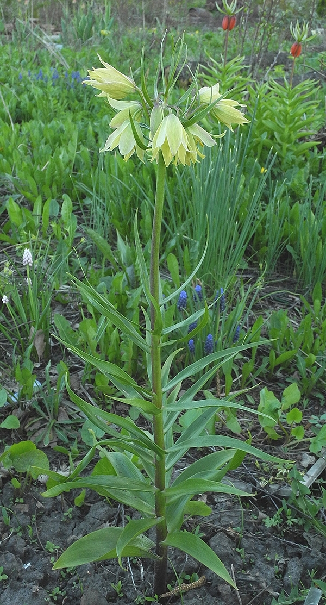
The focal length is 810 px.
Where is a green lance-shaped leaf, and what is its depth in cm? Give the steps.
Location: (224, 444)
Edges: (177, 440), (288, 461)
Size in the image = √((288 - 177)² + (461 - 440)²) = 113 px
Real size ≈ 15.7 cm
Distance from the camera = focal length × real size / size in the image = 810 × 15.7 / 113 = 112.5 cm
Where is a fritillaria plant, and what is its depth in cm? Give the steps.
Location: (154, 398)
Edges: (154, 593), (180, 42)
Size in the image = √((180 - 154)² + (593 - 42)²) = 552 px
Real size ≈ 78.9 cm
Distance from the camera = focal length × real size / size in the image = 810 × 78.9 / 552 = 115.8 cm
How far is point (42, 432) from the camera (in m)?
1.536
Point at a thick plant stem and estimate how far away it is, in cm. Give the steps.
Location: (158, 381)
Edges: (158, 157), (161, 593)
Size in the image = √((161 - 158)² + (593 - 157)²) = 436 px
Real size ≈ 62.8 cm
Distance from the camera = focal length × real size / size in the image = 810 × 62.8 / 436 = 116.7 cm
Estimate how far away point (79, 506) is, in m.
1.427
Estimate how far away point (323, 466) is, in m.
1.485
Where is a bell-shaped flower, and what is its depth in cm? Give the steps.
Location: (111, 81)
Edges: (88, 72), (133, 91)
Size in the image = √((133 - 88)² + (91 - 72)²) = 49 px
Real size ≈ 6.4 cm
Distance from the camera = focal length × real size / size in the image = 810 × 6.4 / 49 = 105.8 cm
